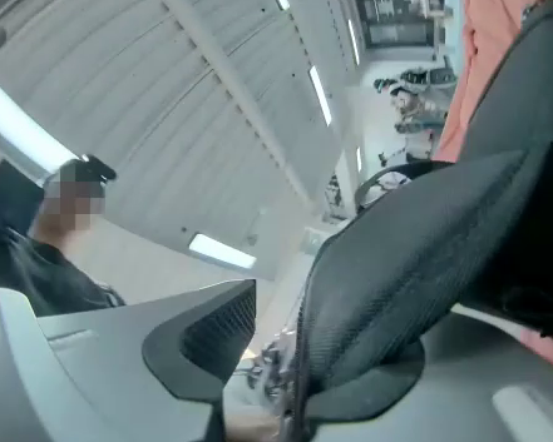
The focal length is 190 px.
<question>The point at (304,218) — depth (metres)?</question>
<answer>4.42</answer>
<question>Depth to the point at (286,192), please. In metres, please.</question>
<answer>3.68</answer>
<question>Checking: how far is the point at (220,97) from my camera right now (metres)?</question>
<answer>1.88</answer>
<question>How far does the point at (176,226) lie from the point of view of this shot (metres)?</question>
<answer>2.05</answer>
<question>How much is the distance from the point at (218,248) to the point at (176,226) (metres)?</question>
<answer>0.55</answer>
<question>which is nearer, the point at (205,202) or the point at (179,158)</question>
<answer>point at (179,158)</answer>
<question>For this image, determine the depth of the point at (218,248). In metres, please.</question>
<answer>2.17</answer>
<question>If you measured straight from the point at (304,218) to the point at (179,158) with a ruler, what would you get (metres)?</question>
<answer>3.16</answer>
